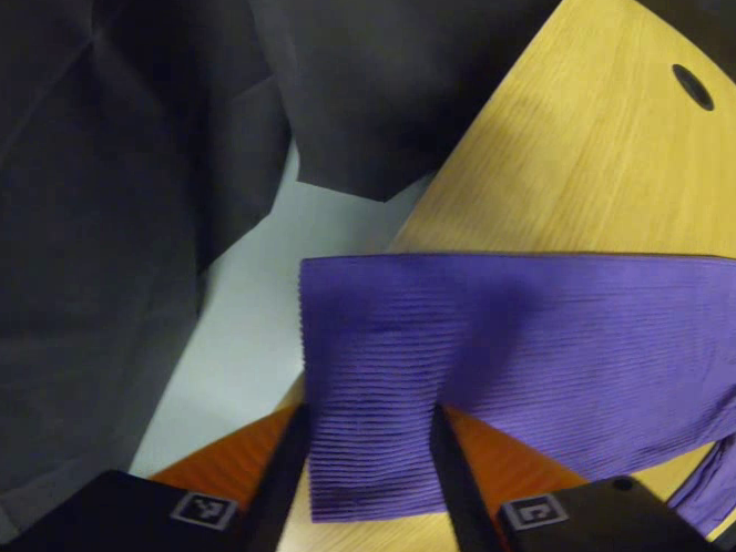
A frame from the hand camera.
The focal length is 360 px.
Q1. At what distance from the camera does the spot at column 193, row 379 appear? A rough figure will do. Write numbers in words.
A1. eighty-two centimetres

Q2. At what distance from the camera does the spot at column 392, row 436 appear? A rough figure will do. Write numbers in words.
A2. thirteen centimetres

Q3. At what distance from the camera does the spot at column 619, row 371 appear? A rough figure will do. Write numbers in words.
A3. fourteen centimetres

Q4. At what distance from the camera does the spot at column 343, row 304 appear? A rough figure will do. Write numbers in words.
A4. thirteen centimetres

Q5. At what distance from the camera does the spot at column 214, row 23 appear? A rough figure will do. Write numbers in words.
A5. thirty-three centimetres

